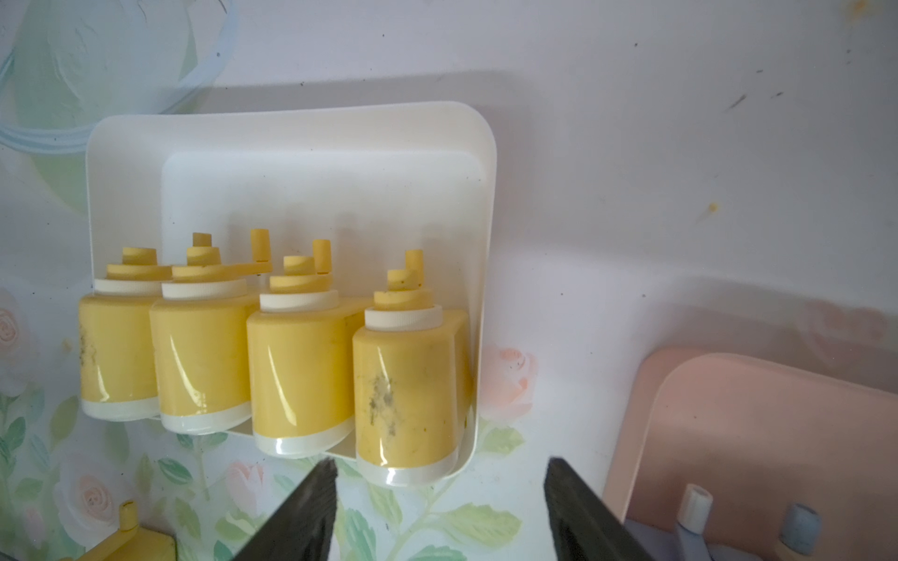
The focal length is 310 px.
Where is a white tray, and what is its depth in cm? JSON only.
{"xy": [379, 178], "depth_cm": 20.8}
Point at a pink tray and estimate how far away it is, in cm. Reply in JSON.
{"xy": [778, 435], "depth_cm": 17.0}
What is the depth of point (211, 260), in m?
0.165
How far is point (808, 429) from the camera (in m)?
0.167
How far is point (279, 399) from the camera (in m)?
0.140
